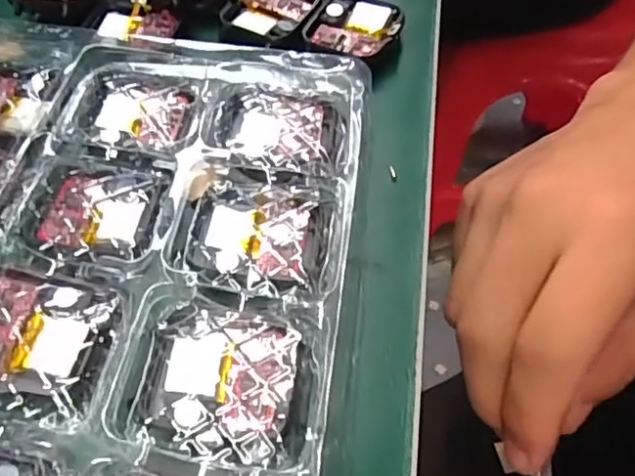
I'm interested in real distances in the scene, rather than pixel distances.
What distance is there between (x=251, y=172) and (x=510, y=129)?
1165 mm

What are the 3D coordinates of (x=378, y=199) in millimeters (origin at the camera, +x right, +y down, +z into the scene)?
(22, -14, 217)

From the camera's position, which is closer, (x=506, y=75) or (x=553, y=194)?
(x=553, y=194)

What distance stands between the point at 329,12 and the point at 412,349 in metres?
0.16

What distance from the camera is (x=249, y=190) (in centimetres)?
20.1

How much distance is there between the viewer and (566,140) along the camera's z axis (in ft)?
0.73

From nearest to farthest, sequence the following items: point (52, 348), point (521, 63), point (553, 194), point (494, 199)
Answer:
1. point (52, 348)
2. point (553, 194)
3. point (494, 199)
4. point (521, 63)

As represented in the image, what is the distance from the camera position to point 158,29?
0.848 ft

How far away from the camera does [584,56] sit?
2.824ft

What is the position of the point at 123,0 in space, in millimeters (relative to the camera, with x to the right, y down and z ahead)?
(-90, -110, 266)

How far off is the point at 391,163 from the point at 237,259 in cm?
7.5

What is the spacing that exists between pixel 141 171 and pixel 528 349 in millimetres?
137

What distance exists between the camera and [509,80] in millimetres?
846

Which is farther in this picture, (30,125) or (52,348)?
(30,125)

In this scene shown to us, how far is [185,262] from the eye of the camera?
181 millimetres

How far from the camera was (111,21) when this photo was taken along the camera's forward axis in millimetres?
261

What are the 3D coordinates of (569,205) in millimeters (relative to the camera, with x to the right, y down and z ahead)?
(76, -10, 188)

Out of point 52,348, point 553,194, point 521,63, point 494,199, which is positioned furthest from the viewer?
point 521,63

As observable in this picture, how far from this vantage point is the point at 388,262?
20.3 cm

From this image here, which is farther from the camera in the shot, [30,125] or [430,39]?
[430,39]

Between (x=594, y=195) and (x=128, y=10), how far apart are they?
0.688 feet

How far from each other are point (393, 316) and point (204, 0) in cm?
16.9

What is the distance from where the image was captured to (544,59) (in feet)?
2.75
